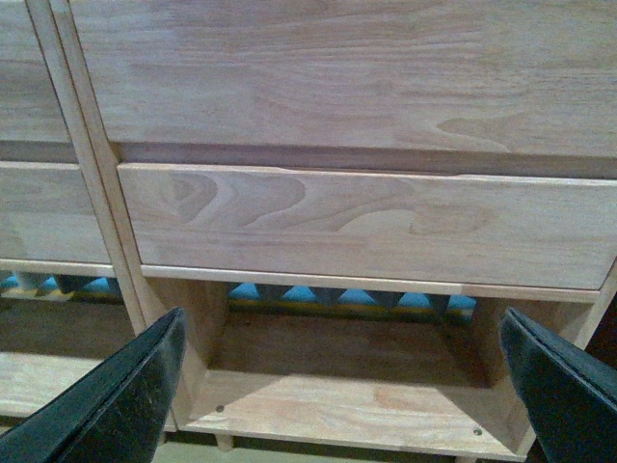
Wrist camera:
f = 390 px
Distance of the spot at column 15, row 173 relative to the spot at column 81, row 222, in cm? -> ~8.7 cm.
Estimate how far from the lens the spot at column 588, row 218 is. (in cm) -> ~39.5 cm.
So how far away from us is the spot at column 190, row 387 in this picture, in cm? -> ~69.5 cm.
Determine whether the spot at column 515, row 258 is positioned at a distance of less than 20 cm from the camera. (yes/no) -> No.
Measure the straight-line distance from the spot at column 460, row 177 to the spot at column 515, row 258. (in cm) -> ~12.2 cm.
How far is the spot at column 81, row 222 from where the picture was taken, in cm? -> ~47.0 cm.
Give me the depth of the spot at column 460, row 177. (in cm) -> ~39.0 cm.
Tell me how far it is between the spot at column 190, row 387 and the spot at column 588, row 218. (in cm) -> ~65.7 cm.
